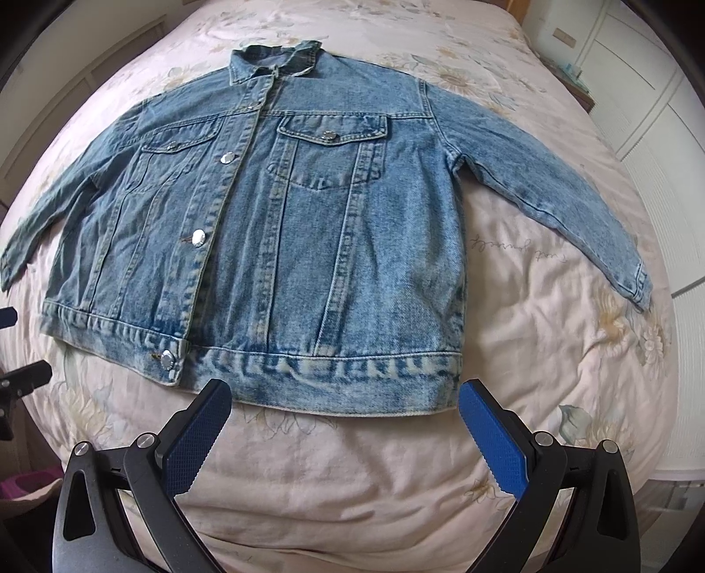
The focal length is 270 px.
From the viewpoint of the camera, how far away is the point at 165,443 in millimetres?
61

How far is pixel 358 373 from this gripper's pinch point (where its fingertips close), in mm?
63

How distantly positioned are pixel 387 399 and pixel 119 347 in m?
0.258

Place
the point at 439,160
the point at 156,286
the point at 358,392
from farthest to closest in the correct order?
the point at 439,160 > the point at 156,286 > the point at 358,392

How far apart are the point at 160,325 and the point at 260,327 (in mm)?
100

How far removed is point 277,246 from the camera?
9.47 inches

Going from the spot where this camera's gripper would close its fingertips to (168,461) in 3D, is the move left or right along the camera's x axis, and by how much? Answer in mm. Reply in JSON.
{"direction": "left", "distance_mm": 52}

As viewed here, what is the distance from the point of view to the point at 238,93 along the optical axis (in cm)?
32.1

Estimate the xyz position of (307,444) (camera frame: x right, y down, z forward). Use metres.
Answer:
(-0.032, 0.116, 0.196)

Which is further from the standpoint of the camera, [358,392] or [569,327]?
[569,327]

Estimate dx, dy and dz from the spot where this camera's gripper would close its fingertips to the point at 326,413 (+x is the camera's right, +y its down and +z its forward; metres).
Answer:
(-0.016, 0.045, 0.055)

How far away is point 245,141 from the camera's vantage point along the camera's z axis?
0.283 meters

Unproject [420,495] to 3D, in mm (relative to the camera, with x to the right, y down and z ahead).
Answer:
(63, 168, 184)

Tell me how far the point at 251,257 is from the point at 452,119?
32.8cm

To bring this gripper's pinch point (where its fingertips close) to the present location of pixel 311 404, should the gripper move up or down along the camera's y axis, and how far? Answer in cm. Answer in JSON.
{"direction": "down", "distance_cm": 4.0}

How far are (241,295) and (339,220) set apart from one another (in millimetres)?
115

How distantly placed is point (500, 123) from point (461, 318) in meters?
0.344

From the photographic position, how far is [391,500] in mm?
183

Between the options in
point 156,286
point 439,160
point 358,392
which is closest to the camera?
point 358,392

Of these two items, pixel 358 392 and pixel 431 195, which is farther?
pixel 431 195

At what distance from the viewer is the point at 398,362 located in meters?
0.189

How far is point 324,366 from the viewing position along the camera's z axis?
19.7cm

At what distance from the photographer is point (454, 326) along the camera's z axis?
0.665 feet

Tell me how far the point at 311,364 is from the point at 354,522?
0.480 feet

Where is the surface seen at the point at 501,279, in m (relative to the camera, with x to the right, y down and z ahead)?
(0.156, -0.021, 0.243)

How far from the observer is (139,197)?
248mm

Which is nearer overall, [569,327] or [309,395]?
[309,395]
